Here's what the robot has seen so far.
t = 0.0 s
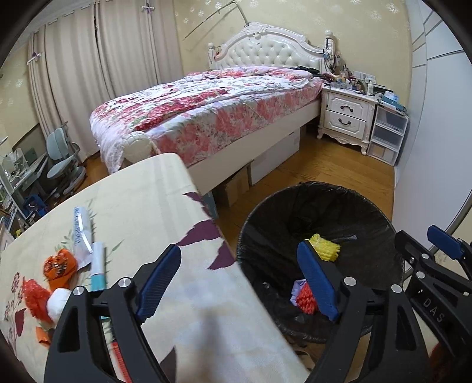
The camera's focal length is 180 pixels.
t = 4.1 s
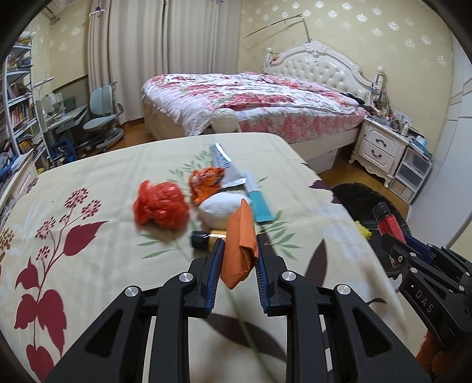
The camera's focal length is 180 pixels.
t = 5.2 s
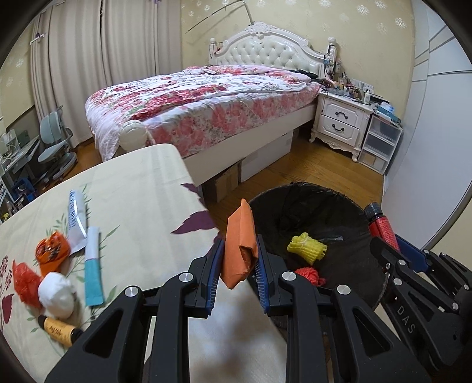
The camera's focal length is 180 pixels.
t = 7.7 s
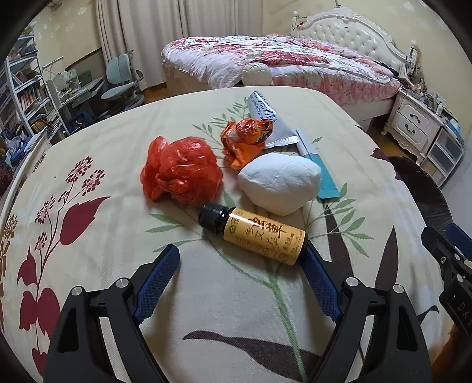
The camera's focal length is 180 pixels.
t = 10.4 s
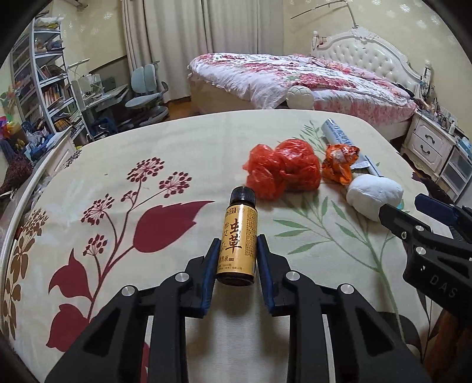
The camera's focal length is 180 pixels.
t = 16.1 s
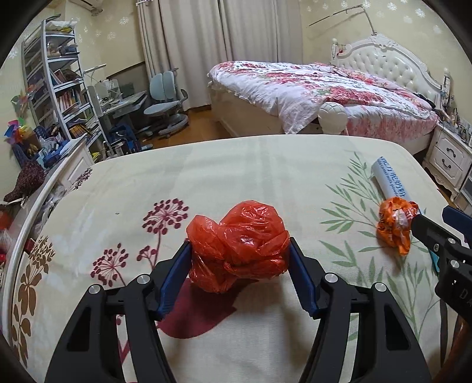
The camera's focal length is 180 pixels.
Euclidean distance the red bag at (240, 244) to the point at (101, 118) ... 80.8 inches
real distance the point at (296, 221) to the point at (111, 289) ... 6.3 inches
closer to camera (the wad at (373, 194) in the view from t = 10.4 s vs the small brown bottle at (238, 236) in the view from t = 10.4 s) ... the small brown bottle
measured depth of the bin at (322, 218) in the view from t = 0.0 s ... 13.6 inches
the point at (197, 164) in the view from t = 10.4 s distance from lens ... 8.8 inches
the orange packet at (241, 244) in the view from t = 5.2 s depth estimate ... 3.7 inches
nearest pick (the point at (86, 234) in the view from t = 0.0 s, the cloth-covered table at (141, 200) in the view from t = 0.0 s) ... the point at (86, 234) in the view from t = 0.0 s
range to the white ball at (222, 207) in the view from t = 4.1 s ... 7.3 inches
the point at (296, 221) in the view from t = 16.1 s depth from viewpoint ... 6.6 inches
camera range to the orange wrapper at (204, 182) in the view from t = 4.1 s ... 8.6 inches
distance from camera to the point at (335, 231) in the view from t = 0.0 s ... 13.0 inches
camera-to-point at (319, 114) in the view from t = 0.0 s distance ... 61.0 inches
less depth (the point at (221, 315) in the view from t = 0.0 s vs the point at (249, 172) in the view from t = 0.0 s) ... the point at (221, 315) in the view from t = 0.0 s
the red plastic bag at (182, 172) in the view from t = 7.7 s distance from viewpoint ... 4.6 inches
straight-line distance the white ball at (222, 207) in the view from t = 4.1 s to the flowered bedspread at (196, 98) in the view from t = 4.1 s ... 28.3 inches
